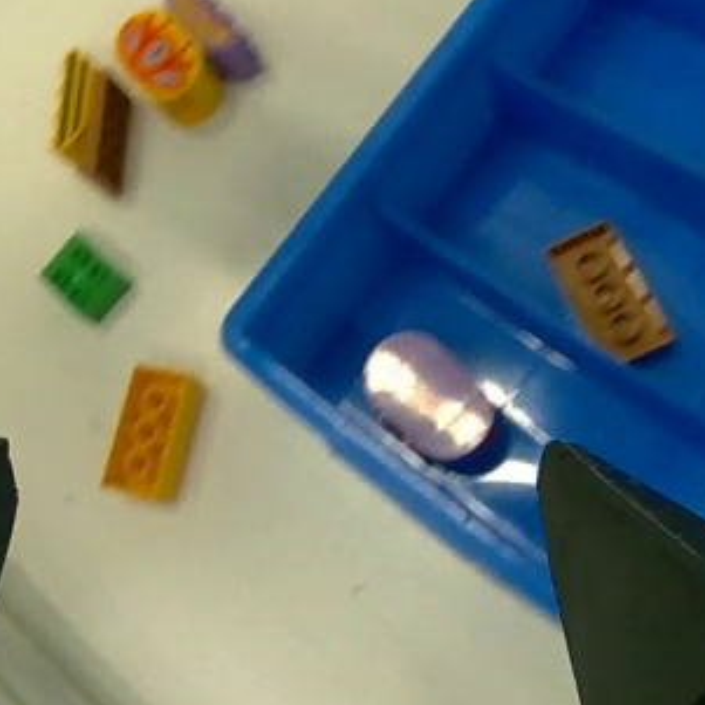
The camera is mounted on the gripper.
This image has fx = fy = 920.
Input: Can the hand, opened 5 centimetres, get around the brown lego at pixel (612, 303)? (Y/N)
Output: Y
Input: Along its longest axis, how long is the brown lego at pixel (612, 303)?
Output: 6.2 centimetres
